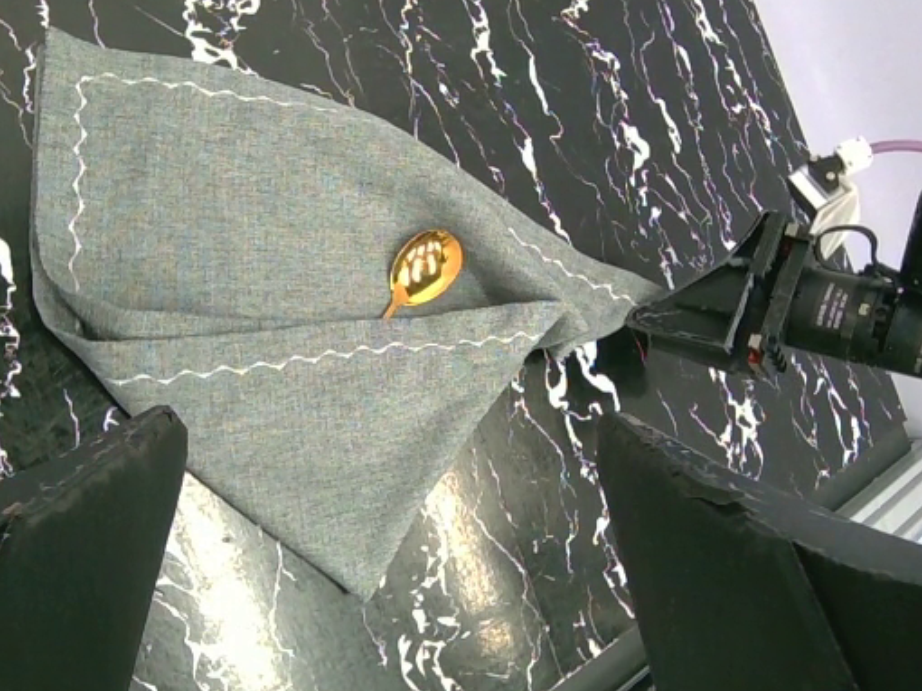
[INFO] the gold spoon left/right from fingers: 1.5 centimeters right
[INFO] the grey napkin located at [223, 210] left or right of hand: left
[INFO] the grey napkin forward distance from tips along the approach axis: 24.3 centimeters
